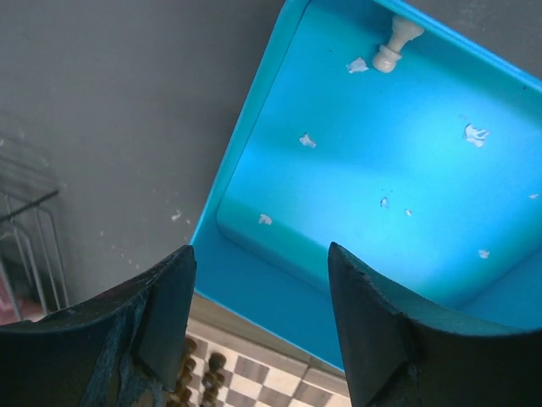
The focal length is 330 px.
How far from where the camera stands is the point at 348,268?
0.114 m

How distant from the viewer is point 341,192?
0.695 ft

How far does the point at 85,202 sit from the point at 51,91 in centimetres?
9.3

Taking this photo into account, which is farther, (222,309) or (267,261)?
(222,309)

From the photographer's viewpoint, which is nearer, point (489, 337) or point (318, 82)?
point (489, 337)

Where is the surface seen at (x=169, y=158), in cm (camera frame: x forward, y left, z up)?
(23.7, 7.2, 3.4)

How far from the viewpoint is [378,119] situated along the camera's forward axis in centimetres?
18.3

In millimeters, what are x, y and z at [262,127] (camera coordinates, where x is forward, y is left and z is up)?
(204, 5, 48)

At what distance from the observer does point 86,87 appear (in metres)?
0.227

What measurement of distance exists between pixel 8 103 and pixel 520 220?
364mm

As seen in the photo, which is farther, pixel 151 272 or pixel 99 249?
pixel 99 249

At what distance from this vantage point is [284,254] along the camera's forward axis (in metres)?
0.250

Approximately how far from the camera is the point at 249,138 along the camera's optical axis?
210 mm

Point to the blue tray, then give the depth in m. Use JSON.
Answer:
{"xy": [356, 187], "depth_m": 0.208}

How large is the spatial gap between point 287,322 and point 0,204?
11.50 inches

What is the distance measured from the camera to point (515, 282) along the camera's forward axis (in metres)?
0.200

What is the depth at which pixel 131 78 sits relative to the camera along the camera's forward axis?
21.3cm

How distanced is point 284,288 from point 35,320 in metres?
0.279
